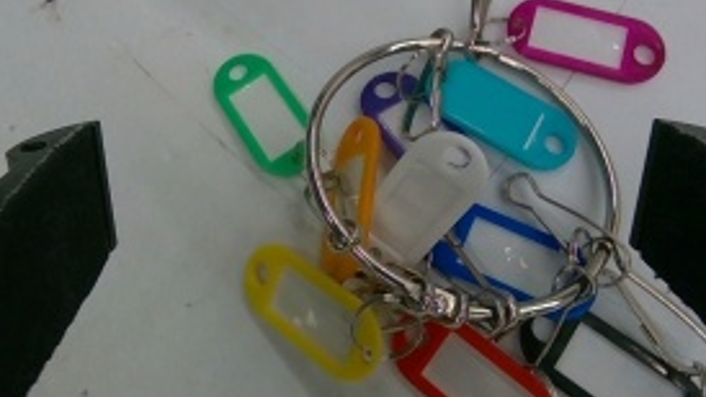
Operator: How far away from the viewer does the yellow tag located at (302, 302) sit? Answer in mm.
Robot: 154 millimetres
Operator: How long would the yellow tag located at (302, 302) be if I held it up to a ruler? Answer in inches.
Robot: 1.8 inches
